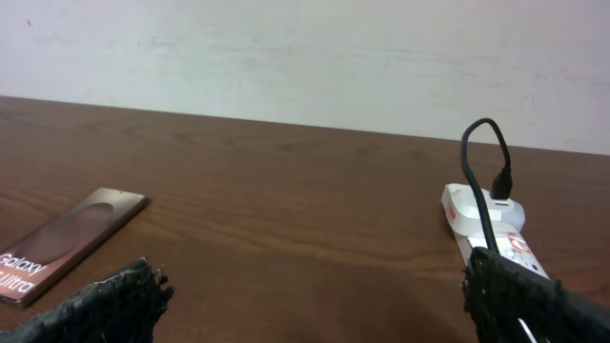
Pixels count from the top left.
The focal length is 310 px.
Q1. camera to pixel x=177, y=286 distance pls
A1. 28.6 centimeters

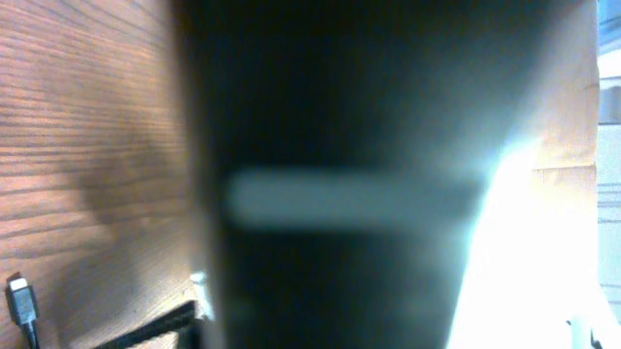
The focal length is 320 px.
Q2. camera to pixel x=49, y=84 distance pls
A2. 23.4 centimeters

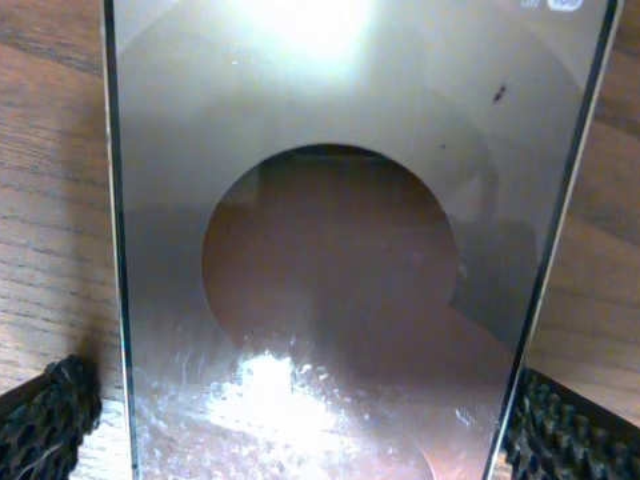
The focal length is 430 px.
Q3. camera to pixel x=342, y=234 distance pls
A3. 8.2 centimeters

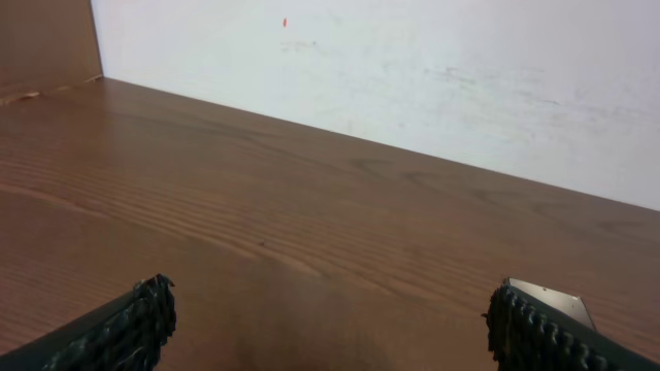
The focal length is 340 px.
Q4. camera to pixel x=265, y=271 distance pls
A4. 31.2 centimeters

